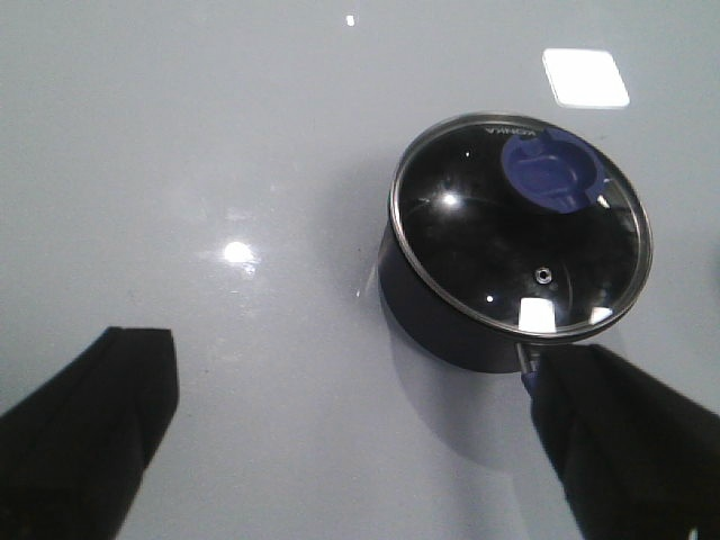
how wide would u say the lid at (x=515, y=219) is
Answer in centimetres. 17.3 centimetres
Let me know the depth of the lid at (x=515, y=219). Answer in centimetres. 34.6 centimetres
